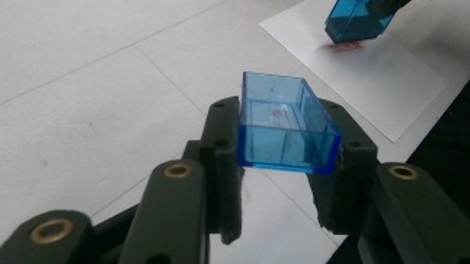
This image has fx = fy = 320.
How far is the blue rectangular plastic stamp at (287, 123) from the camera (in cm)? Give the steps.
True size ~ 2.9 cm
Opposite edges: (240, 118), (338, 129)
Size in pixels = sqrt((338 - 240)**2 + (129 - 118)**2) = 99 px
Distance from the camera = focal length * true size / size in pixels = 320 * 2.9 / 99 = 9.4 cm
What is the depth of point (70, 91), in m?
0.200
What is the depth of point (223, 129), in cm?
9.4
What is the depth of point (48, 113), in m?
0.190
